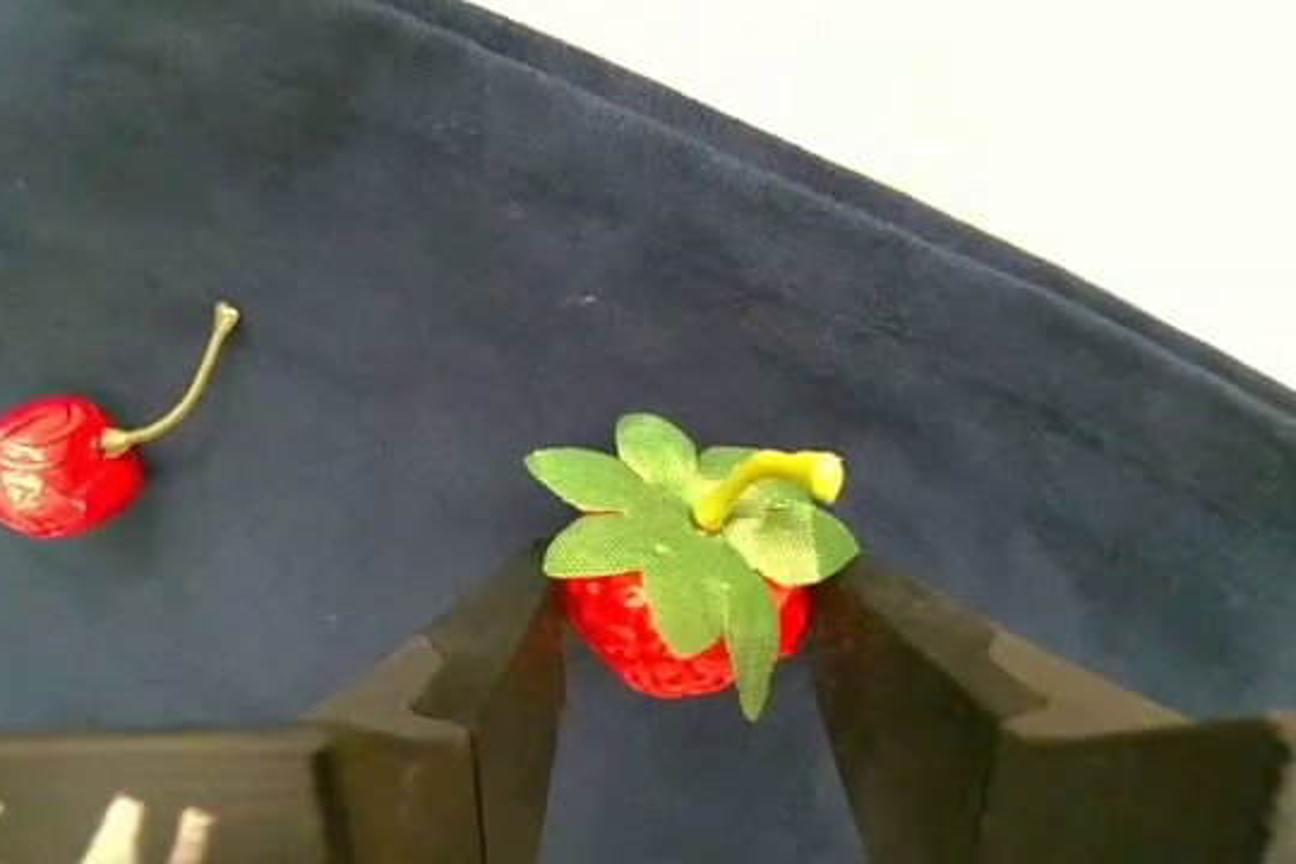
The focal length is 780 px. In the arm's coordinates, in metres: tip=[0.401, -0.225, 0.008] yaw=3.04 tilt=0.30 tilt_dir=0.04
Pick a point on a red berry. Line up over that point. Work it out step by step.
Red berry: pixel (608, 603)
Going straight down, the gripper lands at: (696, 563)
Error right in the picture ~ -0.007 m
Error up in the picture ~ 0.003 m
Picture right, in the arm's axes = (cos(yaw), sin(yaw)) = (cos(3.04), sin(3.04)) = (-0.995, 0.101)
Picture up, in the arm's axes = (-sin(yaw), cos(yaw)) = (-0.101, -0.995)
Move = error right * picture right + error up * picture up = -0.007 * (-0.995, 0.101) + 0.003 * (-0.101, -0.995) = (0.007, -0.004) m
Goal = tip + move = (0.401, -0.225) + (0.007, -0.004) = (0.408, -0.229) m
Distance to move = sqrt(0.007**2 + (-0.004)**2) = 0.008 m
Lined up to begin with (within 0.02 m)? 0.008 < 0.02, so yes
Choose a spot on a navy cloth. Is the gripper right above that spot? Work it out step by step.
Navy cloth: pixel (522, 253)
Going straight down, the gripper lands at: (696, 563)
Error right in the picture ~ -0.026 m
Error up in the picture ~ 0.041 m
Picture right, in the arm's axes = (cos(yaw), sin(yaw)) = (cos(3.04), sin(3.04)) = (-0.995, 0.101)
Picture up, in the arm's axes = (-sin(yaw), cos(yaw)) = (-0.101, -0.995)
Move = error right * picture right + error up * picture up = -0.026 * (-0.995, 0.101) + 0.041 * (-0.101, -0.995) = (0.022, -0.043) m
Goal = tip + move = (0.401, -0.225) + (0.022, -0.043) = (0.423, -0.268) m
Distance to move = sqrt(0.022**2 + (-0.043)**2) = 0.048 m
Lined up (within 0.02 m)? 0.048 >= 0.02, so no
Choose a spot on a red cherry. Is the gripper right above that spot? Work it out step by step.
Red cherry: pixel (46, 464)
Going straight down, the gripper lands at: (696, 563)
Error right in the picture ~ -0.101 m
Error up in the picture ~ 0.008 m
Picture right, in the arm's axes = (cos(yaw), sin(yaw)) = (cos(3.04), sin(3.04)) = (-0.995, 0.101)
Picture up, in the arm's axes = (-sin(yaw), cos(yaw)) = (-0.101, -0.995)
Move = error right * picture right + error up * picture up = -0.101 * (-0.995, 0.101) + 0.008 * (-0.101, -0.995) = (0.100, -0.018) m
Goal = tip + move = (0.401, -0.225) + (0.100, -0.018) = (0.501, -0.243) m
Distance to move = sqrt(0.100**2 + (-0.018)**2) = 0.102 m
Lined up (within 0.02 m)? 0.102 >= 0.02, so no
